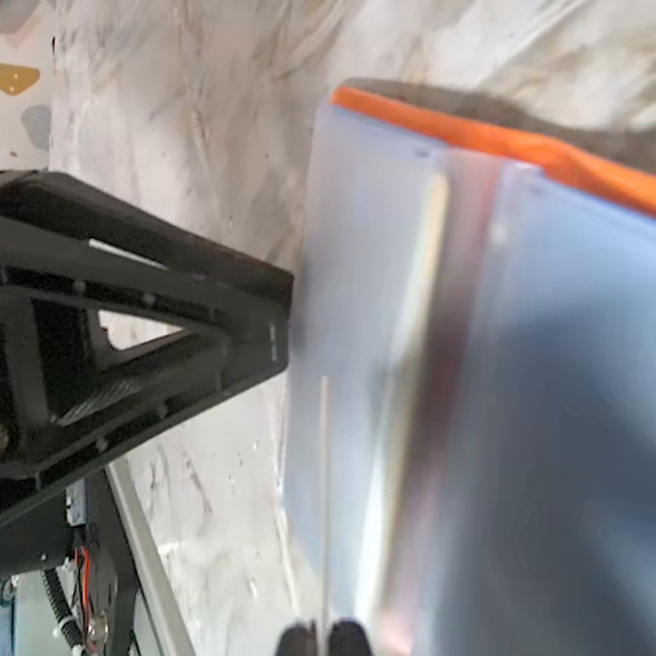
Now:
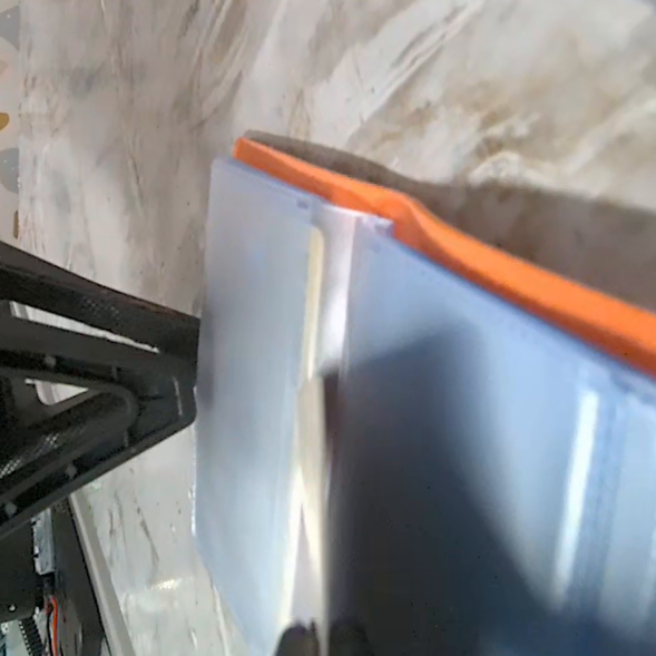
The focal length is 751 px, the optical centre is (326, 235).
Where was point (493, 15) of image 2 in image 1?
out of view
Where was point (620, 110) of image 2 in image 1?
out of view
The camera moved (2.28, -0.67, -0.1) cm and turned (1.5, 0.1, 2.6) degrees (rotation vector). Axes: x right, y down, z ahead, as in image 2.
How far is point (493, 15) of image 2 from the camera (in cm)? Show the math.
In image 1: out of view, so can't triangulate
Depth by eye ≈ 10.5 cm
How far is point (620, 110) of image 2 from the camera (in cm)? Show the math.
In image 1: out of view, so can't triangulate
Depth by eye ≈ 8.7 cm
